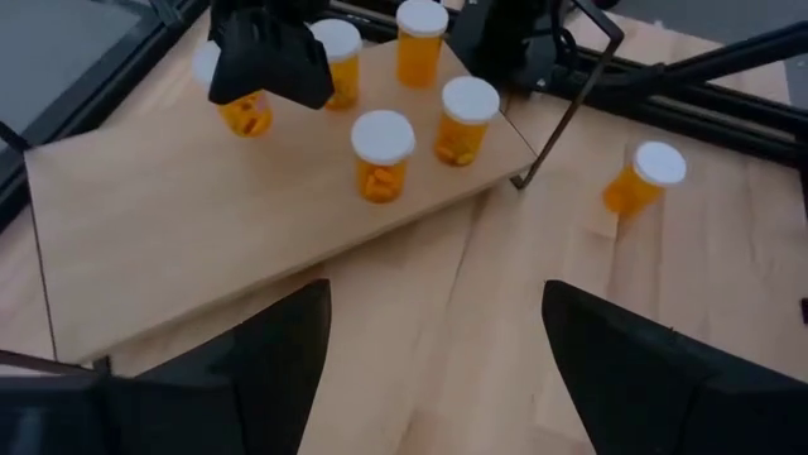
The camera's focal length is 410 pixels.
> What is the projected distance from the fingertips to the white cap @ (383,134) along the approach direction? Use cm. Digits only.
20.2
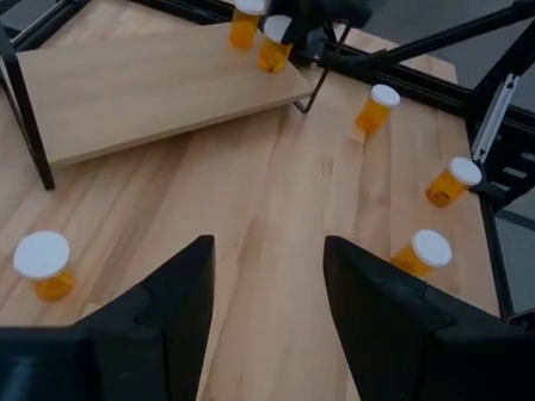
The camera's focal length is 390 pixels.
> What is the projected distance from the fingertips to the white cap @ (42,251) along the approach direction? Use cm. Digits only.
20.1
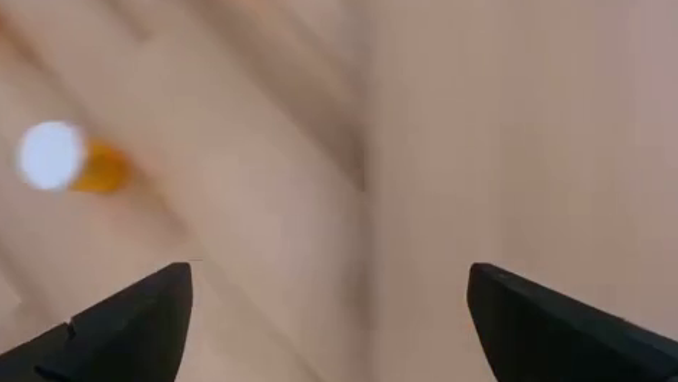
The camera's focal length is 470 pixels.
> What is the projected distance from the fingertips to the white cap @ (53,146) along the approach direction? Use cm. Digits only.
19.6
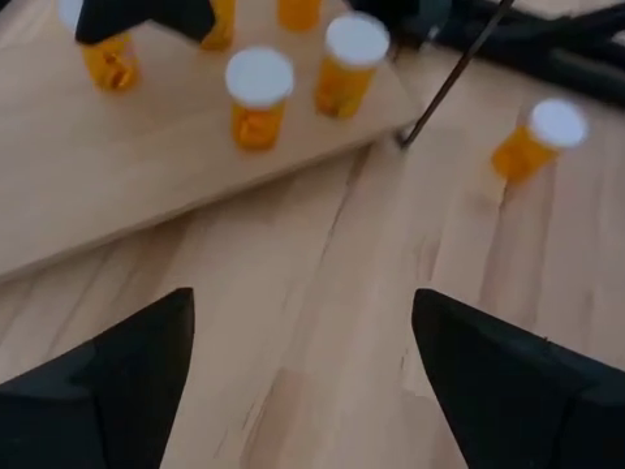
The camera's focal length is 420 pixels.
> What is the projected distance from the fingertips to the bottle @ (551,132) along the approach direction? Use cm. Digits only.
25.4
